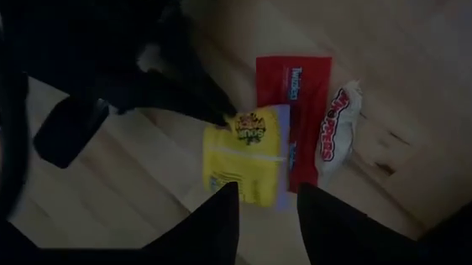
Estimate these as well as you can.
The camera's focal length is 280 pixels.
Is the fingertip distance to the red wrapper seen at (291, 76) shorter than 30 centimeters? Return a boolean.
true
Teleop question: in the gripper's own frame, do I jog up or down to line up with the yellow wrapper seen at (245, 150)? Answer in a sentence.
Move the gripper down.
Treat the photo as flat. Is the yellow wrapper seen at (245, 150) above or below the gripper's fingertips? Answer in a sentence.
In the photo, the yellow wrapper seen at (245, 150) is above the gripper's fingertips.
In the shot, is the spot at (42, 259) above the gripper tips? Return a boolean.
False.
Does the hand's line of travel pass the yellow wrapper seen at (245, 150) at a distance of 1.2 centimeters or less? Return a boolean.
false
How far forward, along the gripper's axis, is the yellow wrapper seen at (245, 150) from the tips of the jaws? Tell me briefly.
Something like 11.1 centimeters.
